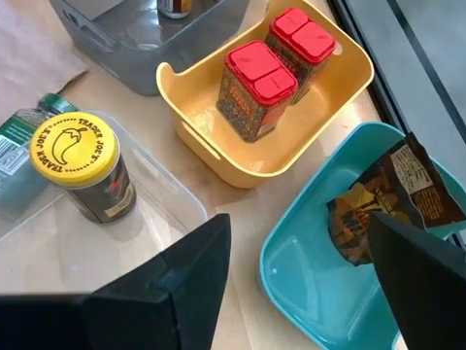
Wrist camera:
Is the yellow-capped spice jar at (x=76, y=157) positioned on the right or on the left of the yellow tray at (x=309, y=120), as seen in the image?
left
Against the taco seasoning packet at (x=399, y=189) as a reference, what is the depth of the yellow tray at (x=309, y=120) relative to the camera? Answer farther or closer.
farther
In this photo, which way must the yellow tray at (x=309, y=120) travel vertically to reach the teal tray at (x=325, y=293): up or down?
down
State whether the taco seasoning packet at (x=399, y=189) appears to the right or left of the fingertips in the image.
right
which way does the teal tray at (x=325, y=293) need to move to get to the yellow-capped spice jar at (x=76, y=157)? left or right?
left
